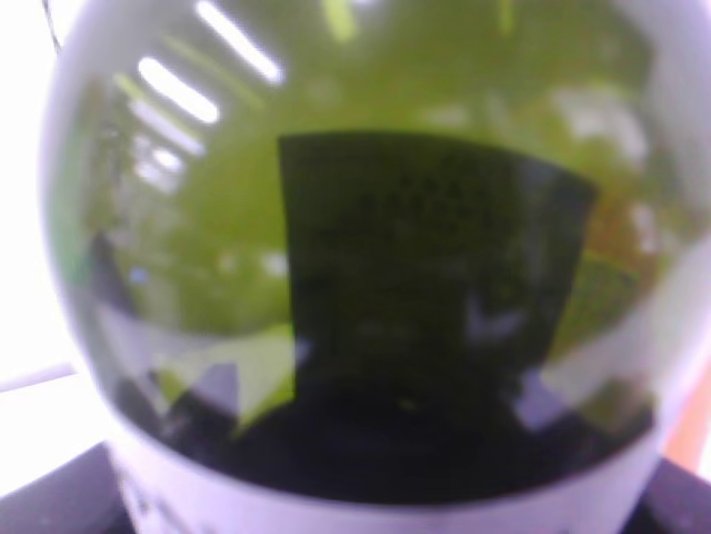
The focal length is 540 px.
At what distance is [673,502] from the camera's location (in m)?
0.07

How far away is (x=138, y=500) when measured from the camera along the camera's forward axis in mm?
72

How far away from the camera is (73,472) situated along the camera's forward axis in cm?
7.5

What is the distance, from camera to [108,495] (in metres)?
0.07

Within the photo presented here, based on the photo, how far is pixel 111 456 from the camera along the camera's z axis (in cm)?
8.0

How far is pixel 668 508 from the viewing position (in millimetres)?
65
